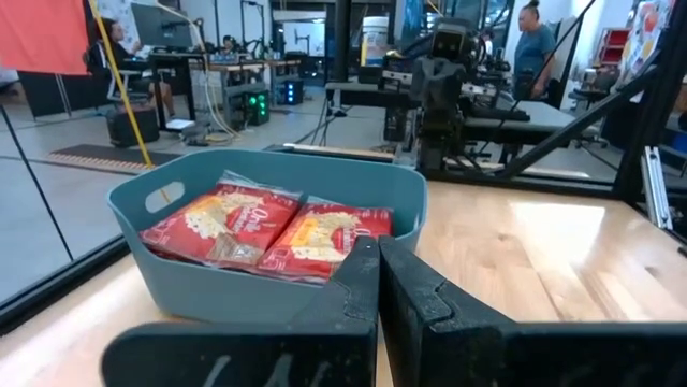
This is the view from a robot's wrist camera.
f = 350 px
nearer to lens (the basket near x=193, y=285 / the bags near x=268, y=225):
basket
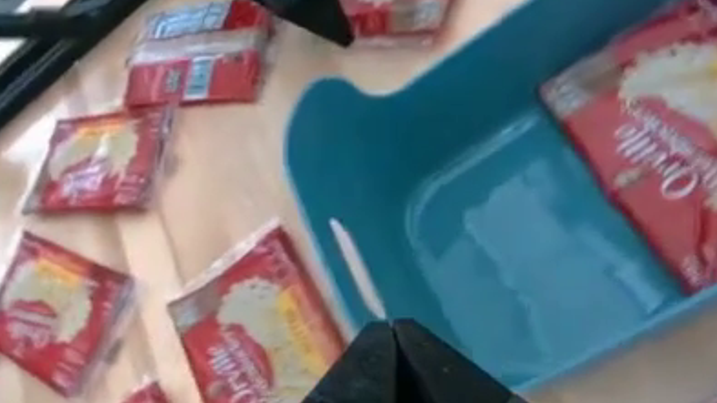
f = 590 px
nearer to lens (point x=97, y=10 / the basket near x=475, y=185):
basket near x=475, y=185
